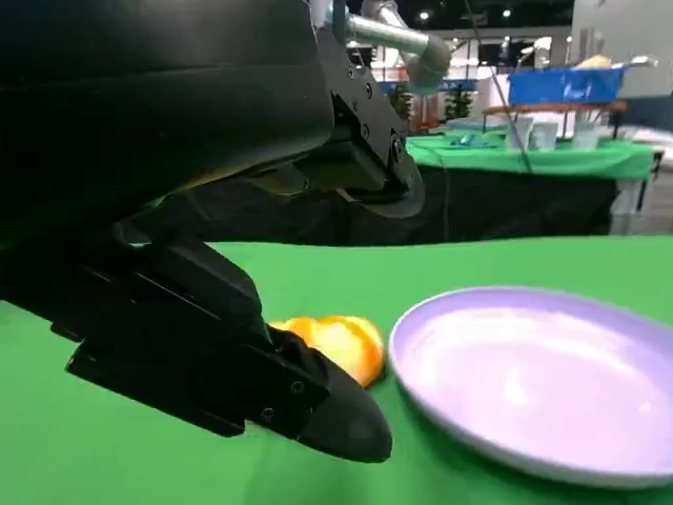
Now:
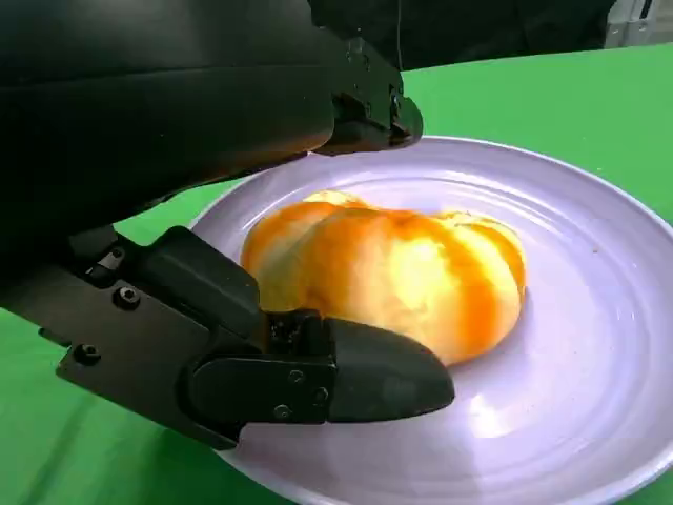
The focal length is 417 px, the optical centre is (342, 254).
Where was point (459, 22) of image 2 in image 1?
[492, 206]
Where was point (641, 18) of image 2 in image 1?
[638, 211]
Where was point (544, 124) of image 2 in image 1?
[595, 289]
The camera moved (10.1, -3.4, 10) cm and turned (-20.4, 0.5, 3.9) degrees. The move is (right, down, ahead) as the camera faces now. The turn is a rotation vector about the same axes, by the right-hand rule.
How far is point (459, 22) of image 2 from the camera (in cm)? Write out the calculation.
Same point in image 1: (492, 206)
Lens distortion: small
With the camera's turn undone = (492, 206) rotated by (20.4, -0.5, -3.9) degrees = (496, 31)
Disparity in x = 496 - 459 = 37 px
Pixels from centre = 496 - 342 = 154 px
Depth = (focal length * move right - pixels from centre * move ahead) / disparity = (417 * 10.1 - 154 * 10) / 37 = (4211.7 - 1540) / 37 = 2671.7 / 37 = 72.2 cm
